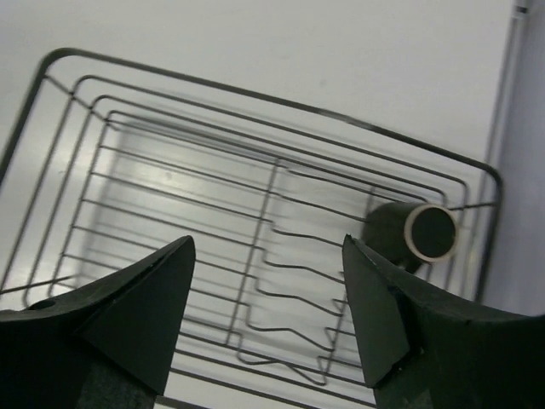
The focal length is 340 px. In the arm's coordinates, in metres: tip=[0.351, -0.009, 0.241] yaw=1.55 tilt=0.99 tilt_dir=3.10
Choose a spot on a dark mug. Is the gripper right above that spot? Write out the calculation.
Dark mug: at (411, 234)
Spot straight below the gripper: (270, 243)
Gap right in the picture: about 0.120 m
Gap up in the picture: about 0.007 m
Picture right, in the arm's axes = (cos(yaw), sin(yaw)) = (cos(1.55), sin(1.55)) = (0.021, 1.000)
Picture up, in the arm's axes = (-sin(yaw), cos(yaw)) = (-1.000, 0.021)
Move = gap right * picture right + gap up * picture up = 0.120 * (0.021, 1.000) + 0.007 * (-1.000, 0.021) = (-0.004, 0.120) m
Target = tip + move = (0.351, -0.009) + (-0.004, 0.120) = (0.347, 0.111) m
Distance to move = sqrt((-0.004)^2 + 0.120^2) = 0.120 m
Lined up (within 0.02 m)? 0.120 >= 0.02, so no
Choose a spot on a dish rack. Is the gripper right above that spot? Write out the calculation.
Dish rack: at (137, 157)
Spot straight below the gripper: (270, 243)
Gap right in the picture: about -0.152 m
Gap up in the picture: about 0.097 m
Picture right, in the arm's axes = (cos(yaw), sin(yaw)) = (cos(1.55), sin(1.55)) = (0.021, 1.000)
Picture up, in the arm's axes = (-sin(yaw), cos(yaw)) = (-1.000, 0.021)
Move = gap right * picture right + gap up * picture up = -0.152 * (0.021, 1.000) + 0.097 * (-1.000, 0.021) = (-0.100, -0.150) m
Target = tip + move = (0.351, -0.009) + (-0.100, -0.150) = (0.251, -0.159) m
Distance to move = sqrt((-0.100)^2 + (-0.150)^2) = 0.180 m
Lined up (within 0.02 m)? 0.180 >= 0.02, so no
